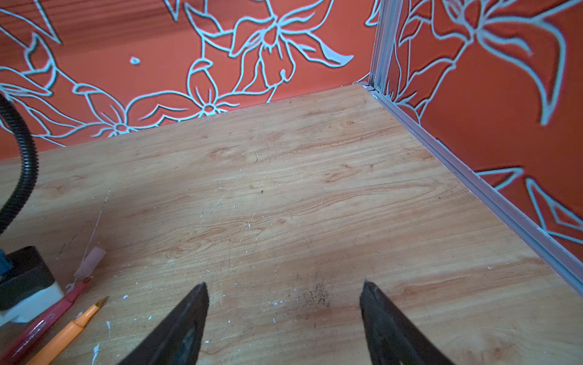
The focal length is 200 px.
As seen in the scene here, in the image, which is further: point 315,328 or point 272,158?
point 272,158

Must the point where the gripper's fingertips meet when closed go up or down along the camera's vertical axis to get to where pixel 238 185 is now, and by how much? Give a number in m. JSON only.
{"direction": "up", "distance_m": 0.037}

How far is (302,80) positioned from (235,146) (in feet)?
0.868

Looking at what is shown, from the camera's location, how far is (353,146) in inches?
14.66

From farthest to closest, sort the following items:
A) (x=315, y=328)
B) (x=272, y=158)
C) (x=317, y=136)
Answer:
(x=317, y=136) → (x=272, y=158) → (x=315, y=328)

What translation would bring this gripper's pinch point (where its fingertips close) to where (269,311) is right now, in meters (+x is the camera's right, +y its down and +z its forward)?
(-0.015, 0.082, 0.121)

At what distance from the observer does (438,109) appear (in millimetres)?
408

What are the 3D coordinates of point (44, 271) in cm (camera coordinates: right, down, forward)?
(-20.5, 7.6, 17.4)

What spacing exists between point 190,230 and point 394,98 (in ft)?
1.828

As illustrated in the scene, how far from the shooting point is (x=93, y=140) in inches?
20.12

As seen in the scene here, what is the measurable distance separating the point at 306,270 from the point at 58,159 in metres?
0.617

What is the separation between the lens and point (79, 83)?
18.17 inches

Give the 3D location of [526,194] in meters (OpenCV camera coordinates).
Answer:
(0.348, 0.024, 0.292)

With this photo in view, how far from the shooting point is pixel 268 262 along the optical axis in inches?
9.85

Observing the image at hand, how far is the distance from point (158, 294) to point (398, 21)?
654 mm

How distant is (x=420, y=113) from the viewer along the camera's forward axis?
1.503ft

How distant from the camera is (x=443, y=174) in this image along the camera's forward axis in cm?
30.3

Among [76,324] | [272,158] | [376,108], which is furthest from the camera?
[376,108]

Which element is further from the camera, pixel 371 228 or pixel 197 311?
pixel 371 228

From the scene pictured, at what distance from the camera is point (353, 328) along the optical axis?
0.197m

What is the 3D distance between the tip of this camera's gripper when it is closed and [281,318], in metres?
0.143

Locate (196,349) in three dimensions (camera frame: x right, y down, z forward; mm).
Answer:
(-36, 65, 82)

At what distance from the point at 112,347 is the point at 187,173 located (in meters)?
0.242

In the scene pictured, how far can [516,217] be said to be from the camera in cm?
30.1

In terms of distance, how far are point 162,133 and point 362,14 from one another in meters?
0.538

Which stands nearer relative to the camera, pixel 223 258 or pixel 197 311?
pixel 197 311

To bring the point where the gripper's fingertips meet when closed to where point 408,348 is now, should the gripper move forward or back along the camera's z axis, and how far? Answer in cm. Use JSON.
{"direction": "back", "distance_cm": 3.4}
